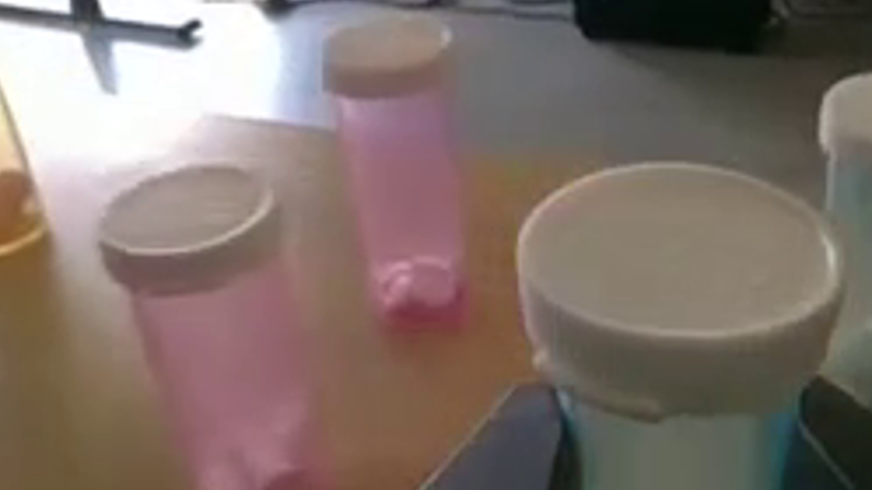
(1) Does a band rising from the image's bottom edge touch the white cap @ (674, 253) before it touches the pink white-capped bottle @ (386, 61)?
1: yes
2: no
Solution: 1
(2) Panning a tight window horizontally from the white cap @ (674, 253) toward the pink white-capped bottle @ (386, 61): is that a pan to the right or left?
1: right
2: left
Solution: 2
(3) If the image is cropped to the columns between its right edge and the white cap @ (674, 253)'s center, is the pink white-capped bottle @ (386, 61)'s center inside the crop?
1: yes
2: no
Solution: 2
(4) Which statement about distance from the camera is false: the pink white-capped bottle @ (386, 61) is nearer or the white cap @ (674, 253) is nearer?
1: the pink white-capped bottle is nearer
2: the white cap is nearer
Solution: 1
